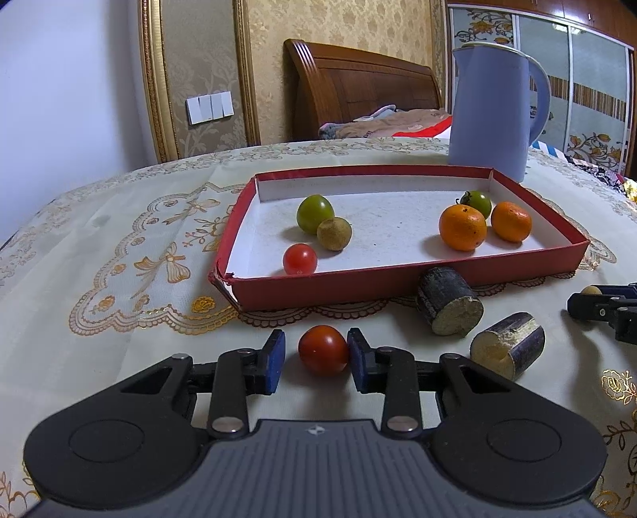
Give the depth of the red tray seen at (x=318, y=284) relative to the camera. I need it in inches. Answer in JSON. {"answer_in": 7}
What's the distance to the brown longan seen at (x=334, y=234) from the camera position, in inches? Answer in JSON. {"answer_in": 9}
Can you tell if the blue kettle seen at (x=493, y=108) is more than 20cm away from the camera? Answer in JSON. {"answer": true}
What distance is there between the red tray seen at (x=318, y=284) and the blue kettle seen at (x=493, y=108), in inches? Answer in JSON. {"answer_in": 16}
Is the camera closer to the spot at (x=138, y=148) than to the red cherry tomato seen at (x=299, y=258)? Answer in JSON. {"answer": false}
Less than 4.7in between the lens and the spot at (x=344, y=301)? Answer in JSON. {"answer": false}
